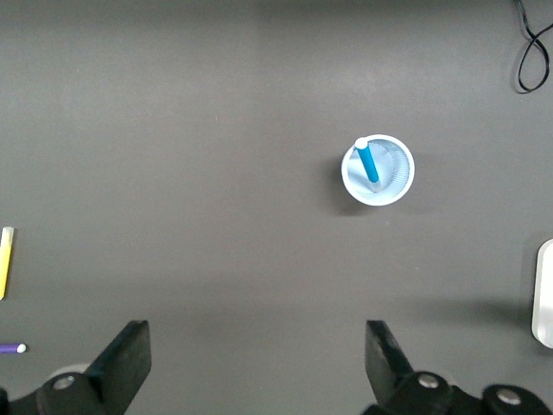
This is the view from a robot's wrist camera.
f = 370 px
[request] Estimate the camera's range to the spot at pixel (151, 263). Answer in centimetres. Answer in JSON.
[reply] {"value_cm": 61.0}
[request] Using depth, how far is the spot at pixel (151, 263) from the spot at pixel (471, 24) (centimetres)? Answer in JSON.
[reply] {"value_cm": 60.9}
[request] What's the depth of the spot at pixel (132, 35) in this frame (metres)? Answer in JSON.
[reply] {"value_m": 0.565}
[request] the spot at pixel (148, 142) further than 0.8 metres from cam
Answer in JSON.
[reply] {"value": false}
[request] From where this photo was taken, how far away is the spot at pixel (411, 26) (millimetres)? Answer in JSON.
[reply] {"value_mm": 530}
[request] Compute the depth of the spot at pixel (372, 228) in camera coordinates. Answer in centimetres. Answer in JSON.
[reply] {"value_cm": 57.2}
